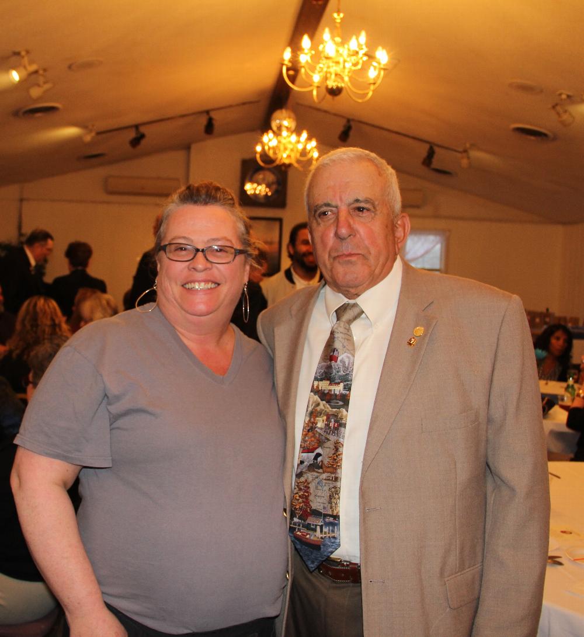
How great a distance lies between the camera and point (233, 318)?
3053 millimetres

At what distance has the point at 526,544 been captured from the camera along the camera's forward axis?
5.21 ft

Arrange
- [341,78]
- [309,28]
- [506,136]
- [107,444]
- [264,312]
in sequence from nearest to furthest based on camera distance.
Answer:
[107,444] < [264,312] < [341,78] < [309,28] < [506,136]

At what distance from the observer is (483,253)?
12.2m

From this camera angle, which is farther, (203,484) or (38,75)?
(38,75)

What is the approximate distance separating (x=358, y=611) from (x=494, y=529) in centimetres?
39

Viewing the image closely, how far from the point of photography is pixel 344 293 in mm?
1810

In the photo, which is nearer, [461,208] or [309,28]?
[309,28]

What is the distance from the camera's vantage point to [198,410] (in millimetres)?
1612

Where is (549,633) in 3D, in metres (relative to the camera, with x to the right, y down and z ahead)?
(0.66, 0.81, 1.71)

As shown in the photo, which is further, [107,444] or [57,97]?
[57,97]

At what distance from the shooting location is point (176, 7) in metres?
5.14

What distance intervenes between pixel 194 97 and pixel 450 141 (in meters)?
3.33

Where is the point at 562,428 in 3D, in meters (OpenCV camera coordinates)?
(1.82, 0.74, 4.52)

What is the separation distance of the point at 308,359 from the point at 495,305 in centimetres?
52

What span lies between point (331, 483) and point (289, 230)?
10.3 m

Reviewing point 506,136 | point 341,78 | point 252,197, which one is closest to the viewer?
point 341,78

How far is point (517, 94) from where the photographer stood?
20.6ft

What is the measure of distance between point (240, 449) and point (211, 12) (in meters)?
4.85

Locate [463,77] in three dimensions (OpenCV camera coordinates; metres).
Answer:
(1.61, -2.26, 6.28)

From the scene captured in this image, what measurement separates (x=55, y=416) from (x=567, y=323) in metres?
10.3

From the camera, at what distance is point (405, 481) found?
157 cm

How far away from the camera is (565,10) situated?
171 inches
